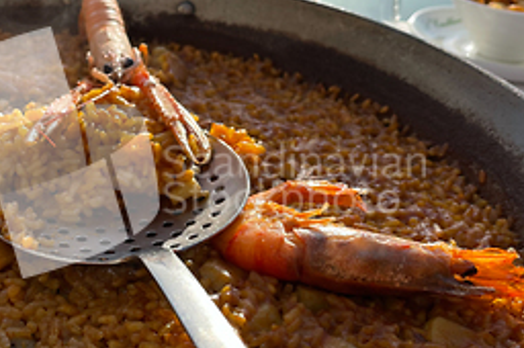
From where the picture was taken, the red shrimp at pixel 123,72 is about 50.9 cm away.
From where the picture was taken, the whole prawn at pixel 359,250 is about 41.0 cm away.
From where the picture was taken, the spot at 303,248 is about 41.6 cm away.
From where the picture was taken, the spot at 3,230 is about 42.6 cm away.
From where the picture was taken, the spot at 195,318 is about 36.2 cm away.
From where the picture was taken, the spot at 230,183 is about 45.7 cm away.
